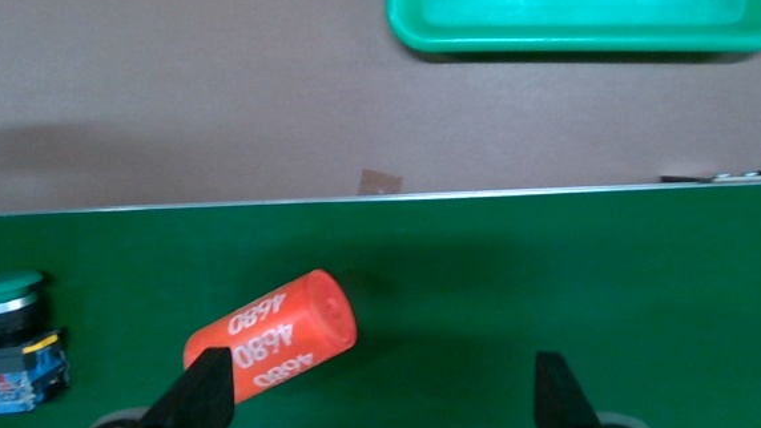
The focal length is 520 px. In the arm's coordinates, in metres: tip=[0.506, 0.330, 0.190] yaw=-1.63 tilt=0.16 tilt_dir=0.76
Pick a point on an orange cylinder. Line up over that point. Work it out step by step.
Orange cylinder: pixel (273, 338)
Going straight down, the gripper lands at: (427, 282)
Error right in the image ≈ -0.061 m
Error up in the image ≈ -0.011 m
Image right, in the arm's axes = (cos(yaw), sin(yaw)) = (cos(-1.63), sin(-1.63)) = (-0.059, -0.998)
Image up, in the arm's axes = (-sin(yaw), cos(yaw)) = (0.998, -0.059)
Move = error right × image right + error up × image up = -0.061 × (-0.059, -0.998) + (-0.011) × (0.998, -0.059) = (-0.007, 0.062) m
New position = tip + move = (0.506, 0.330) + (-0.007, 0.062) = (0.499, 0.392) m
Distance to move = √((-0.007)² + 0.062²) = 0.062 m
Lined up to begin with (within 0.02 m)? 0.062 ≥ 0.02, so no
